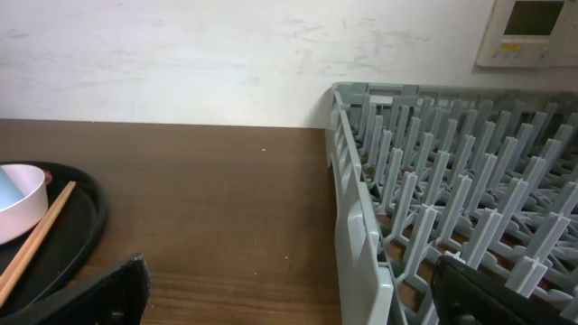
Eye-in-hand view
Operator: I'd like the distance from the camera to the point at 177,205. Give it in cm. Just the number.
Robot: 39.2
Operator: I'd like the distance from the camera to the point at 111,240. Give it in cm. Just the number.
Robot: 33.3
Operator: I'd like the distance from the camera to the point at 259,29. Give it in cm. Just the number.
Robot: 53.5
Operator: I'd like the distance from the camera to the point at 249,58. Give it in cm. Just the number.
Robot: 56.2
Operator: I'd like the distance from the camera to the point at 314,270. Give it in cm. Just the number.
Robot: 30.2
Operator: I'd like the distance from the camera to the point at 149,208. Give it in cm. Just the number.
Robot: 38.5
